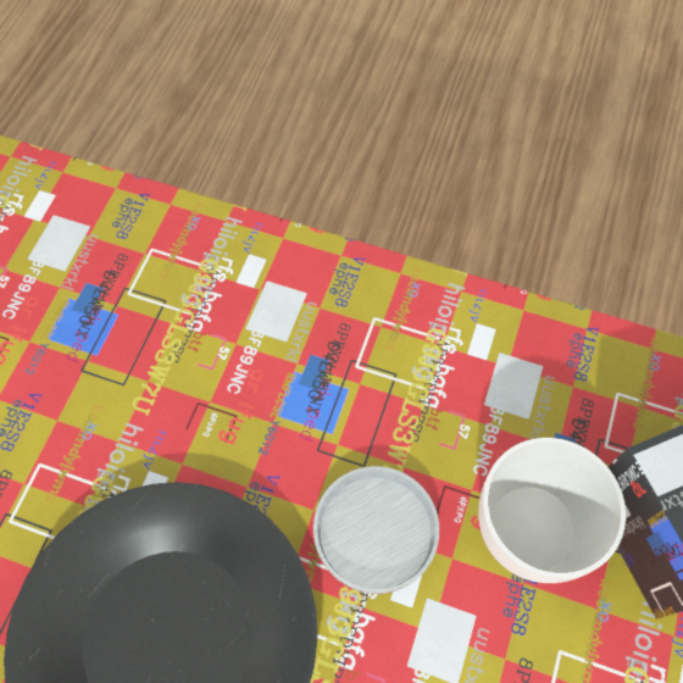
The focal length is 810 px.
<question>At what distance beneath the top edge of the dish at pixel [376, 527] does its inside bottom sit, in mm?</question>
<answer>11</answer>
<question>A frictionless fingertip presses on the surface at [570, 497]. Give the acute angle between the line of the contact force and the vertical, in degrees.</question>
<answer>67</answer>
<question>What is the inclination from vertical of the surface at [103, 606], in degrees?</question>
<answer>90</answer>
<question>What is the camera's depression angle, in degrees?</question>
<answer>65</answer>
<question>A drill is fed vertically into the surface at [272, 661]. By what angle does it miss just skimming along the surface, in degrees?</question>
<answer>64</answer>
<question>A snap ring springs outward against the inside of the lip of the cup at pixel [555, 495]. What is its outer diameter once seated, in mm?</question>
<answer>67</answer>
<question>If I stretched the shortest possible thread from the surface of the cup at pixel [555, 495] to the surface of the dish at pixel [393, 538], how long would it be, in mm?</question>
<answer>23</answer>
